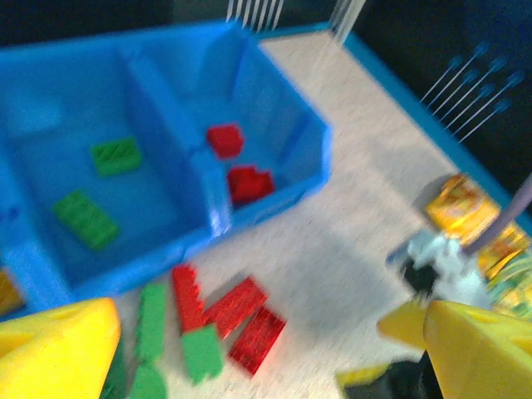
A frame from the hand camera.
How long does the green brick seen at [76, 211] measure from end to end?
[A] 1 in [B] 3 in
[B]
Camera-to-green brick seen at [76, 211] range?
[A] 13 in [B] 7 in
[A]
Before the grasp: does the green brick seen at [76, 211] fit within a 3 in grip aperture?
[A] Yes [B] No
[A]
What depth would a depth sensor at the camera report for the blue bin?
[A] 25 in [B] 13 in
[B]
